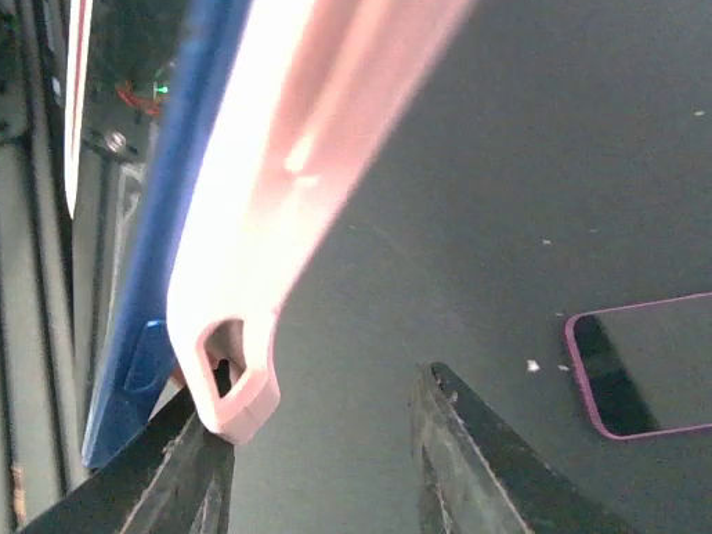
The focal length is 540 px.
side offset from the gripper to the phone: right by 0.200 meters
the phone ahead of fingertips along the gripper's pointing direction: 0.171 meters
